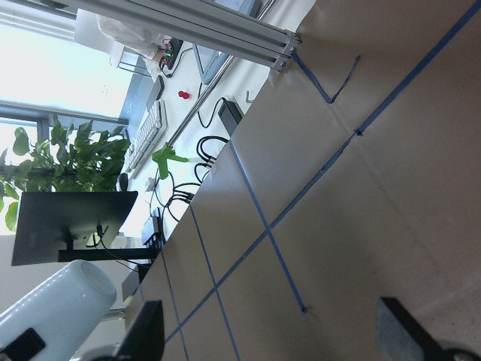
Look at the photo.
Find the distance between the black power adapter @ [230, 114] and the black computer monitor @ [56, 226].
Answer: 23.9 inches.
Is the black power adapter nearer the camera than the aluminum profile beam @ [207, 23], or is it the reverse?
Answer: The aluminum profile beam.
